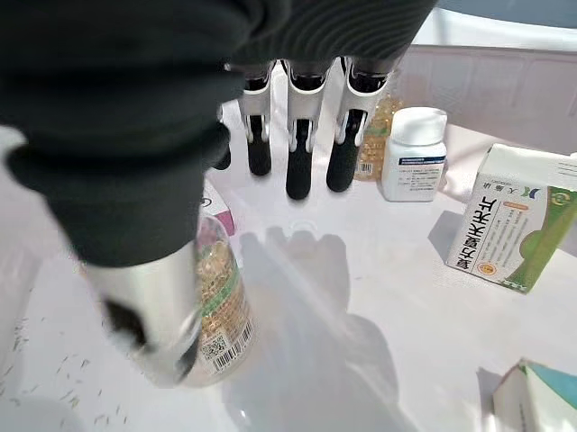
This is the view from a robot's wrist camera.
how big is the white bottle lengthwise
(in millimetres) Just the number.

74

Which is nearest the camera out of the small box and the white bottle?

small box

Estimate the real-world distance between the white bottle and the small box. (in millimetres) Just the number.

88

